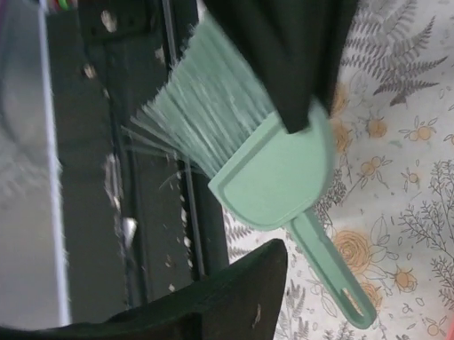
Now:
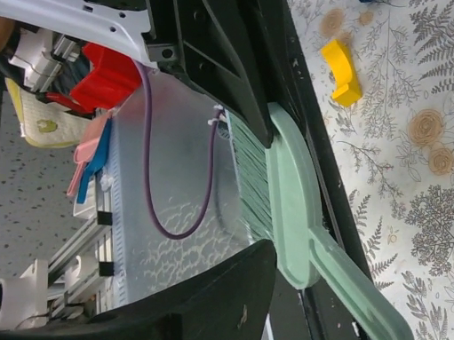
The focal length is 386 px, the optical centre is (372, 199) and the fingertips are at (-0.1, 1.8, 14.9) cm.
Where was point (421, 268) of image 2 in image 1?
[289, 243]
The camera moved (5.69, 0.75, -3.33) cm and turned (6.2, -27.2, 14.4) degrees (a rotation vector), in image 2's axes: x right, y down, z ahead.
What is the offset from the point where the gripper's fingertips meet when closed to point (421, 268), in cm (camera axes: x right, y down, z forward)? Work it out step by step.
Same point in image 1: (289, 243)
Lens distortion: small
Corrected for the turn = (289, 243) rotated by (-6.2, 27.2, -14.4) degrees = (494, 284)
Parallax in x = 494 − 421 = 73 px
Pixels from centre = 494 − 372 = 122 px
Depth = (focal length × move right − pixels from centre × move ahead) ÷ parallax = (386 × 5.69 − 122 × (-3.33)) ÷ 73 = (2196.34 − (-406.26)) ÷ 73 = 2602.6 ÷ 73 = 35.7 cm
Right of the camera = (x − centre x) × depth ÷ focal length = (421 − 372) × 35.7 ÷ 386 = 4.5 cm
Down from the camera = (y − centre y) × depth ÷ focal length = (268 − 199) × 35.7 ÷ 386 = 6.4 cm
From the fingertips = (right, down, depth) − fingertips = (4.5, 6.4, 35.7) − (-0.1, 1.8, 14.9) = (4.6, 4.6, 20.8) cm
Is that point where the fingertips would close? no
